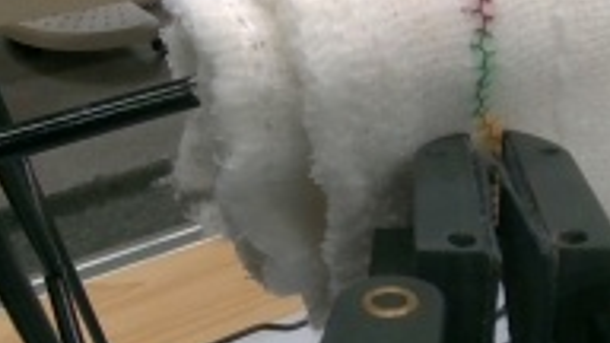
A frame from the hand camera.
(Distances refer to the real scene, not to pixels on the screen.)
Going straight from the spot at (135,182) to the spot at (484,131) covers 1.4 meters.
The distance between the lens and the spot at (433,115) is 0.1 meters.
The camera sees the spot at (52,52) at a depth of 1.8 meters.
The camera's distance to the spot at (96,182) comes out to 1.5 meters.
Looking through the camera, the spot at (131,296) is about 0.4 meters away.
